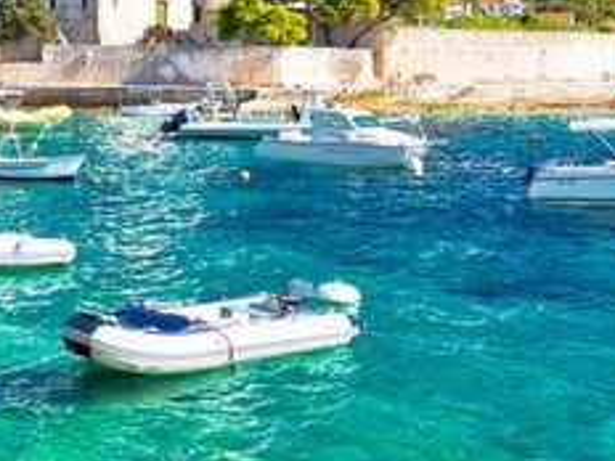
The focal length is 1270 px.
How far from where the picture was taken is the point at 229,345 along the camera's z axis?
14.9m

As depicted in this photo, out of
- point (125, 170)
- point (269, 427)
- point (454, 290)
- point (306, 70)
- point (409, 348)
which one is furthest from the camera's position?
point (306, 70)

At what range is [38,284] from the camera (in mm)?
19818

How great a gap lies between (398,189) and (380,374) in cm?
2017

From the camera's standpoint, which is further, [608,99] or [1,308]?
[608,99]

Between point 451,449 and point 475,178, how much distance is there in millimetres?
25902

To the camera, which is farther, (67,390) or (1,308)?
(1,308)

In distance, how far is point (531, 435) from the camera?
43.2 ft

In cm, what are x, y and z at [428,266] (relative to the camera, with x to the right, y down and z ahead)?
(205, 60, 2290)

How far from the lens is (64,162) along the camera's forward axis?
3406 centimetres

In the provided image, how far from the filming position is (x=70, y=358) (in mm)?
15194

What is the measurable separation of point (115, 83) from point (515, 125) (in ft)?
86.4

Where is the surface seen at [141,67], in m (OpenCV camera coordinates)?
(-10.29, -10.00, 76.82)

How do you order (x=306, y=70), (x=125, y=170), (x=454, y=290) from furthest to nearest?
(x=306, y=70) > (x=125, y=170) > (x=454, y=290)

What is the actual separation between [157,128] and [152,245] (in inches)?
1324

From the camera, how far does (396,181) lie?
3731cm

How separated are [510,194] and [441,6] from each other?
159ft

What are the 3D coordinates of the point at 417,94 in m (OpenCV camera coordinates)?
(6.36, -8.25, 76.87)

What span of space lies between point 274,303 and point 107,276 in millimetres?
5406

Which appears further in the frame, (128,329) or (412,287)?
(412,287)

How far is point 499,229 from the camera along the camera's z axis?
2777cm

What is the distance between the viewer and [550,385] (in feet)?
49.5

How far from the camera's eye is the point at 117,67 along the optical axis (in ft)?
253
